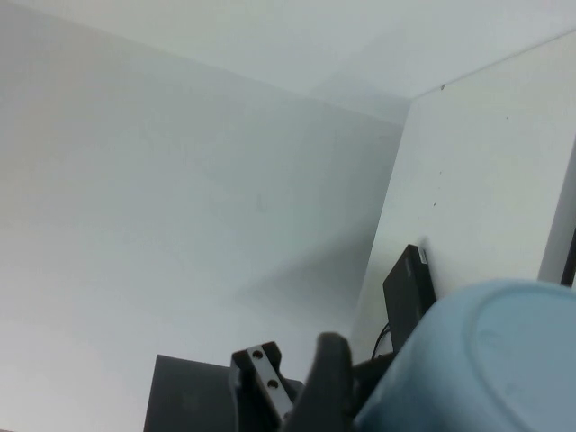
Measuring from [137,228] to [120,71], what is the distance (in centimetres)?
32.5

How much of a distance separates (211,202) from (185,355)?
0.341 meters

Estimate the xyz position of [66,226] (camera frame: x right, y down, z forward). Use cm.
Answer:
(-44.0, 0.7, 112.3)

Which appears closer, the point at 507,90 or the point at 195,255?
the point at 507,90

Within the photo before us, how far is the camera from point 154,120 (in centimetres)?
114.7

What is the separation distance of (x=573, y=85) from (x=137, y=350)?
94.4 cm

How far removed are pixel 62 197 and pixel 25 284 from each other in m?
0.193

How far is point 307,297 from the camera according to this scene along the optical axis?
125.5cm

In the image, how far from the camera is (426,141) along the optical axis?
1035mm

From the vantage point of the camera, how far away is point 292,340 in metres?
1.251

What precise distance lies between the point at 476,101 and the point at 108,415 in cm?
95.4

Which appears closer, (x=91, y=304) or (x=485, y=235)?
(x=485, y=235)

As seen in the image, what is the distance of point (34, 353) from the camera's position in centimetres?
112.8

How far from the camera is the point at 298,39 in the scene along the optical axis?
92.8 cm

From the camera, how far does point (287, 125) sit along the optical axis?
1.214 m

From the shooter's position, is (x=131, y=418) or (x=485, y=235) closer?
(x=485, y=235)

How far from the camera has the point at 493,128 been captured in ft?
2.664

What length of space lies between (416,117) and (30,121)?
0.774m

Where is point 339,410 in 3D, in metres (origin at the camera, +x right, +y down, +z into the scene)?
(0.009, 0.029, 0.085)

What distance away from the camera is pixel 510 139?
30.03 inches

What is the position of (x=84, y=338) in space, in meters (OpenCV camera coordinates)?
(-0.411, 0.243, 1.146)
